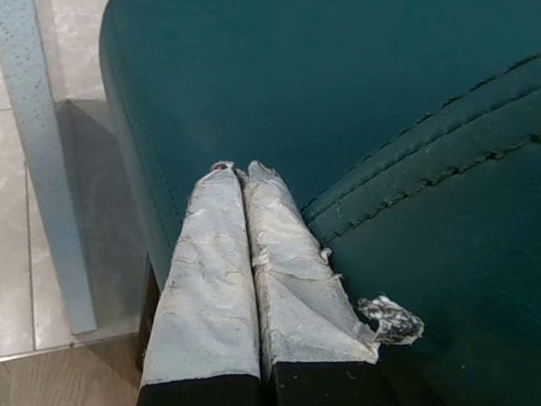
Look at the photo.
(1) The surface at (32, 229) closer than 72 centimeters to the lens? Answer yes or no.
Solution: no
